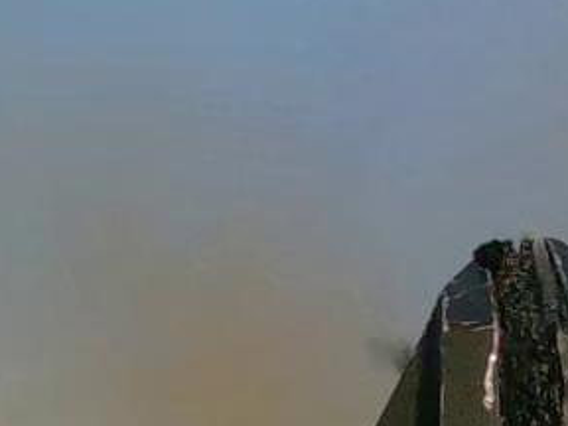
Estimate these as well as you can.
how far is the surface at (478, 425) from the surface at (158, 8) in real life
Answer:
35.2 cm
How far back from the lens is the surface at (480, 391)?
Answer:
7.6 cm
Between the surface at (460, 306) and the surface at (423, 377), what's the distance?
Answer:
1.1 cm
Is the surface at (158, 8) less than 21 cm out from the lens? (yes/no)
Answer:
No
Compare the depth of the surface at (452, 101) and the surface at (423, 377). Which is farther?
Answer:
The surface at (452, 101)
What distance separates the surface at (478, 425) from the camera?
Answer:
7.3 cm
